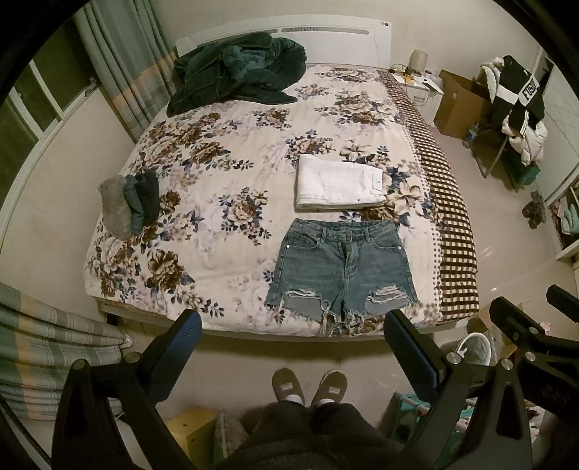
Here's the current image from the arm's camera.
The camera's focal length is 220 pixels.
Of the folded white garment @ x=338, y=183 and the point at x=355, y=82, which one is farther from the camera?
the point at x=355, y=82
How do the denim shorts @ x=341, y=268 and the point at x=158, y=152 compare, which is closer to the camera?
the denim shorts @ x=341, y=268
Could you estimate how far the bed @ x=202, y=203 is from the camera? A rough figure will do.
1025 mm
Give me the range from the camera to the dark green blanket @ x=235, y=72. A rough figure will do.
1234 mm
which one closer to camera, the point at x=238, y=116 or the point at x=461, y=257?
the point at x=461, y=257
